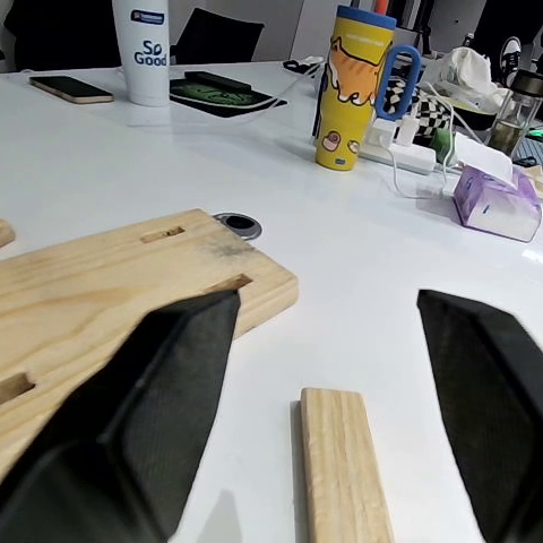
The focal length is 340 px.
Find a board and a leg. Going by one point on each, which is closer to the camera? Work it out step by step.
Board: at (86, 293), depth ≈ 21.9 cm
Leg: at (342, 464), depth ≈ 17.0 cm
Depths: 17.0 < 21.9
Closer to the camera: leg
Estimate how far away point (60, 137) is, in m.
0.449
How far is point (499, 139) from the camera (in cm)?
67.7
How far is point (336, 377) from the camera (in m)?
0.234
